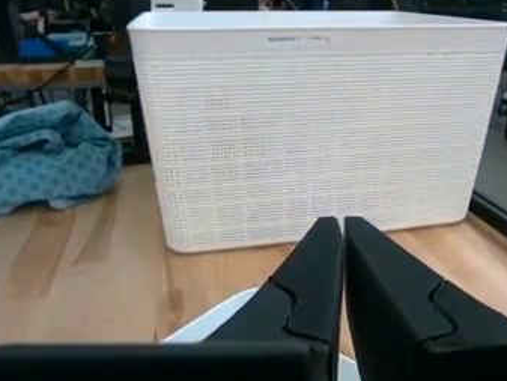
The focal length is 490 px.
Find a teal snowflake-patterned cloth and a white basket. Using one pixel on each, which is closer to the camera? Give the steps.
Teal snowflake-patterned cloth: pixel (41, 157), depth: about 57.1 cm
White basket: pixel (318, 109), depth: about 45.1 cm
Compare the depths: 45.1 < 57.1
Answer: white basket
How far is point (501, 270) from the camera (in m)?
0.46
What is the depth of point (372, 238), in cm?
9.5
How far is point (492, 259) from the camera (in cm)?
48.1
